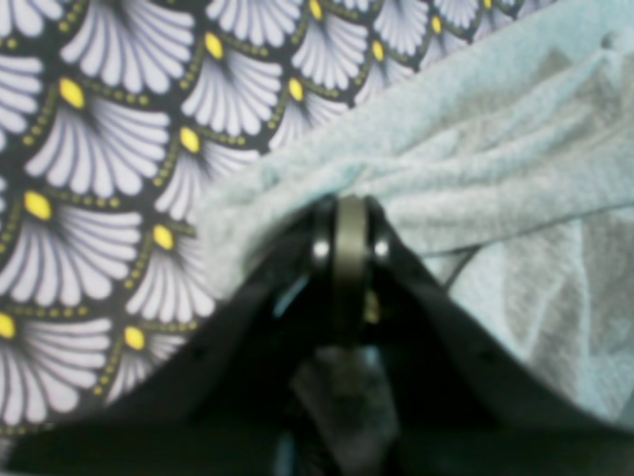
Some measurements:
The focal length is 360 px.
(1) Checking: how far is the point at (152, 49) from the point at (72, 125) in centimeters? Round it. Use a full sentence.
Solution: The real-world distance between the point at (152, 49) and the point at (72, 125) is approximately 3 centimetres.
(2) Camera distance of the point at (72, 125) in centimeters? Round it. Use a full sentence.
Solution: The z-distance from the camera to the point at (72, 125) is 9 centimetres.
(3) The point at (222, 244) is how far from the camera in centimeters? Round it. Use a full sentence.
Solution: The range from the camera to the point at (222, 244) is 10 centimetres.
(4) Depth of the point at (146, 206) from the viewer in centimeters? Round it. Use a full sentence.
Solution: The distance between the lens and the point at (146, 206) is 10 centimetres.
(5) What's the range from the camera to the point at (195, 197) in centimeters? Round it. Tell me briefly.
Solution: The camera depth at the point at (195, 197) is 10 centimetres.
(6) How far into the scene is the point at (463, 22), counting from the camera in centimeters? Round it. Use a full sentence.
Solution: By my estimate, the point at (463, 22) is 15 centimetres from the camera.
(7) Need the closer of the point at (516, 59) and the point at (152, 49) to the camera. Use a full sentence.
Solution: Between the point at (516, 59) and the point at (152, 49), the one that comes first in depth is the point at (152, 49).
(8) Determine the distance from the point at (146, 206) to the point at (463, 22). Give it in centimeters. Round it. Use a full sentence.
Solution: The Euclidean distance from the point at (146, 206) to the point at (463, 22) measures 15 centimetres.
